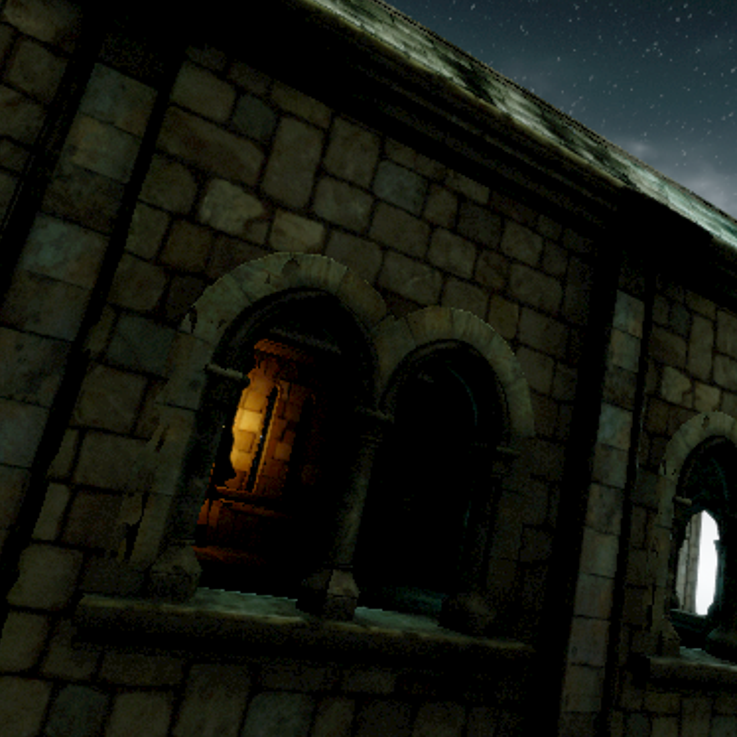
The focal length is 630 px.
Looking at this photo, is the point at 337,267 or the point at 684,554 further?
the point at 684,554

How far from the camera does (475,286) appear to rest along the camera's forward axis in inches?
169

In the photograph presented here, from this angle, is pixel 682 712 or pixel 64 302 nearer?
pixel 64 302

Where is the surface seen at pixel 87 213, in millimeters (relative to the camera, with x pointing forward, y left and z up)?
(3329, 1424, 796)

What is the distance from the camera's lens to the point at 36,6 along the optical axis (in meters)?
3.42

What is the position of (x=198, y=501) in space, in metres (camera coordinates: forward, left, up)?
(3.46, 0.90, -0.71)

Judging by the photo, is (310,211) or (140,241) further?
(310,211)

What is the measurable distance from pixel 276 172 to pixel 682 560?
20.9 meters

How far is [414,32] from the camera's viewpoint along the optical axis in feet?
18.5

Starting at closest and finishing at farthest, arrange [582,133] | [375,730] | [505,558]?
[375,730], [505,558], [582,133]

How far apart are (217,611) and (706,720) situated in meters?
4.10

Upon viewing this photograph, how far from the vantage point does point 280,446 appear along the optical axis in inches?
629

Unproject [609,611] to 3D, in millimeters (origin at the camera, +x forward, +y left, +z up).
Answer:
(4345, -1705, -1704)

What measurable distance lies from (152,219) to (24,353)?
920 mm

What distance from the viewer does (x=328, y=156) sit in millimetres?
3904

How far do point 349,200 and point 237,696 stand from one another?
9.44 feet

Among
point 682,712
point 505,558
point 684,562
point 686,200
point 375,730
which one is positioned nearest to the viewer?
point 375,730

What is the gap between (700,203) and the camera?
728 cm

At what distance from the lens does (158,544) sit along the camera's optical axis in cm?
330

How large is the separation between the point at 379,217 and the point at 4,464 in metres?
2.44

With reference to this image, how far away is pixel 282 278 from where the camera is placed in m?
3.70

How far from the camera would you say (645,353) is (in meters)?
4.71

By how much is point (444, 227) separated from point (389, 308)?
732 mm
